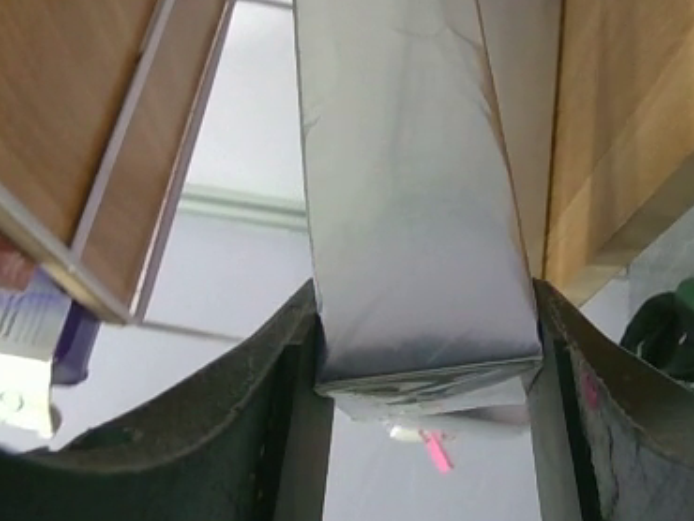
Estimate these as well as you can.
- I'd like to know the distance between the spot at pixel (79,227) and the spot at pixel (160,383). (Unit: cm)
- I get 63.8 centimetres.
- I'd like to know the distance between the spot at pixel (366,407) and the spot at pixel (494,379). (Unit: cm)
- I get 2.7 centimetres.
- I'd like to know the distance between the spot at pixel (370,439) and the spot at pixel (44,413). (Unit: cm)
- I get 58.0 centimetres.
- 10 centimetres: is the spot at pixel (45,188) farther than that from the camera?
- Yes.
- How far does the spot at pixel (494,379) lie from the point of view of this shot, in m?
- About 0.126 metres from the camera.
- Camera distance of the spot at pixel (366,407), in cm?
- 14.0 centimetres or so.
